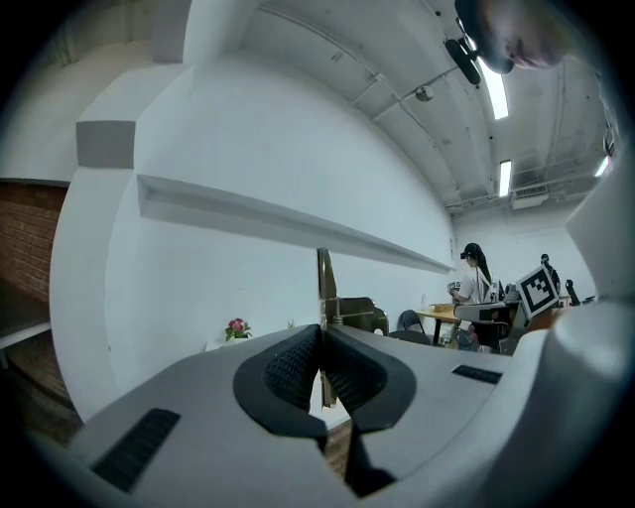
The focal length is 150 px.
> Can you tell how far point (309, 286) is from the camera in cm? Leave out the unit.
99.7
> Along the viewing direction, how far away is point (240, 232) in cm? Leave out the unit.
79.0
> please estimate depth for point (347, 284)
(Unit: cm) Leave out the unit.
119.1
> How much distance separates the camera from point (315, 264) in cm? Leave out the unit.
103.8
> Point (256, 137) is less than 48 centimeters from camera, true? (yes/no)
No.
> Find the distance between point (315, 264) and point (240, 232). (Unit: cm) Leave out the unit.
52.4
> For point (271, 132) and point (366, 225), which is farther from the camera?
point (366, 225)
